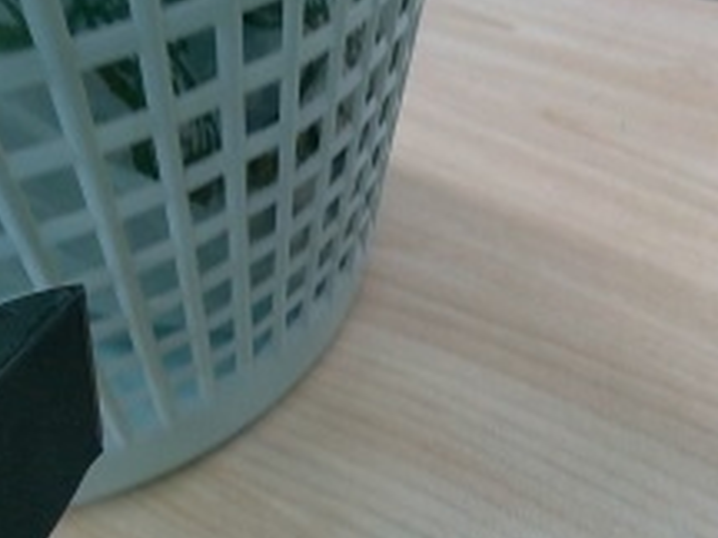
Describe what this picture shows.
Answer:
A close-up of a pale basket with open gridded sides and some dark green and black items inside, standing on a light wood-grain surface, with a dark gripper part at the lower left.
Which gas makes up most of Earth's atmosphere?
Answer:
Nitrogen
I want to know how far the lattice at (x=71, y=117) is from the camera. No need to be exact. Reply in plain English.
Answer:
Maybe 9cm.
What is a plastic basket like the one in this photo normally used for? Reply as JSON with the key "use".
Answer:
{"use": "holding or storing items"}
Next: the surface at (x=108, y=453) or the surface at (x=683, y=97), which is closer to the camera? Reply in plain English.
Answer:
The closer one is the surface at (x=108, y=453).
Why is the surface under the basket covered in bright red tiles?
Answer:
It isn't tiled or red; the surface is pale with a wood-grain look.
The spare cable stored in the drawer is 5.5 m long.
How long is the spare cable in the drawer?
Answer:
5.5 m
